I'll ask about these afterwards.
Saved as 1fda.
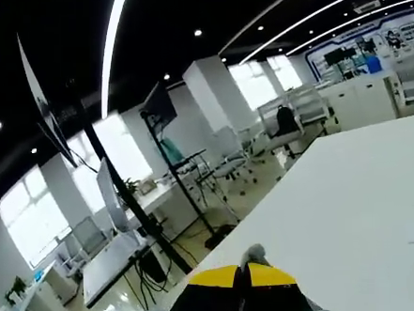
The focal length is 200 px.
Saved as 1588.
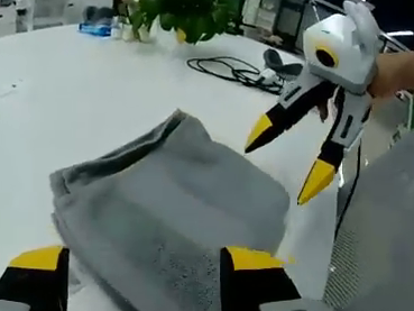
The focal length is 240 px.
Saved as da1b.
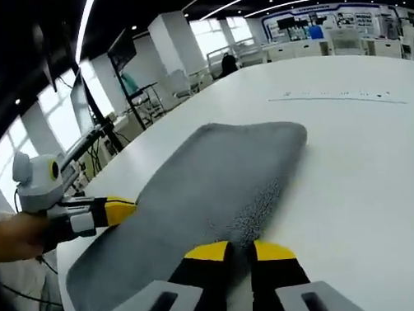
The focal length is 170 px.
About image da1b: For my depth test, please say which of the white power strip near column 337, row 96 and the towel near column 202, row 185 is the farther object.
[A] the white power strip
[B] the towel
A
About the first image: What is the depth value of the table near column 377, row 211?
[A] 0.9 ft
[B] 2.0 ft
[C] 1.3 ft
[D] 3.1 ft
A
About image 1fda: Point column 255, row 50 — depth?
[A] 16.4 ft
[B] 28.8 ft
A
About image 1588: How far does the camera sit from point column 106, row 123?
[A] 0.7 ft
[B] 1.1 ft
B
